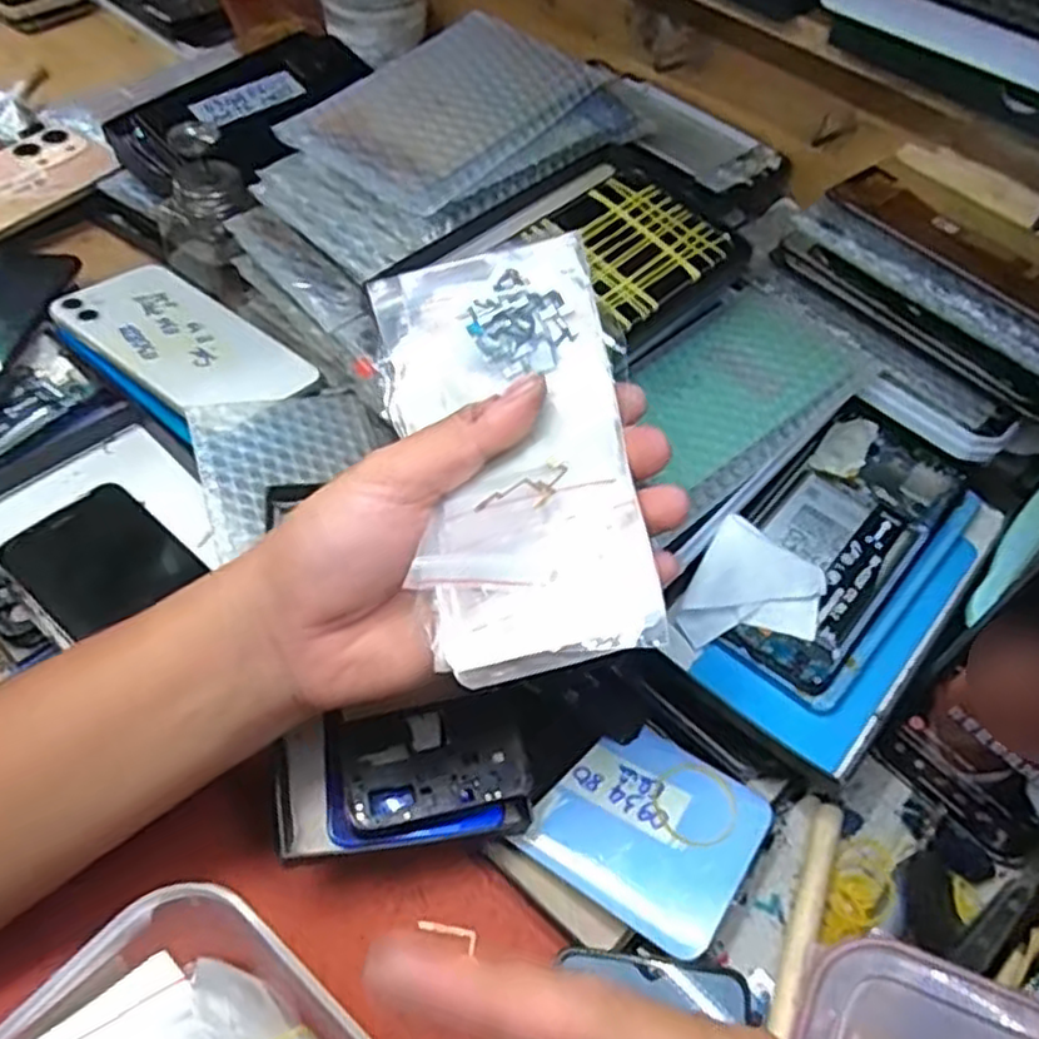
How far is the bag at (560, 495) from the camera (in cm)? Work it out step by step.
Edges: (465, 259), (551, 670)
True size across the view ≈ 14.6 cm
Size in pixels = √((551 - 465)² + (670 - 259)²) = 420 px
Focal length ≈ 840 px
Depth = focal length × true size / size in pixels = 840 × 14.6 / 420 = 29.2 cm
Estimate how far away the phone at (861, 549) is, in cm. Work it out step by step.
Edges: (901, 428), (758, 672)
True size across the view ≈ 13.6 cm
Size in pixels = √((901 - 758)² + (672 - 428)²) = 283 px
Depth = focal length × true size / size in pixels = 840 × 13.6 / 283 = 40.4 cm
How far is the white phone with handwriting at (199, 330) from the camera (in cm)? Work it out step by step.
Edges: (51, 306), (318, 379)
True size across the view ≈ 15.4 cm
Size in pixels = √((318 - 51)² + (379 - 306)²) = 277 px
Depth = focal length × true size / size in pixels = 840 × 15.4 / 277 = 46.7 cm
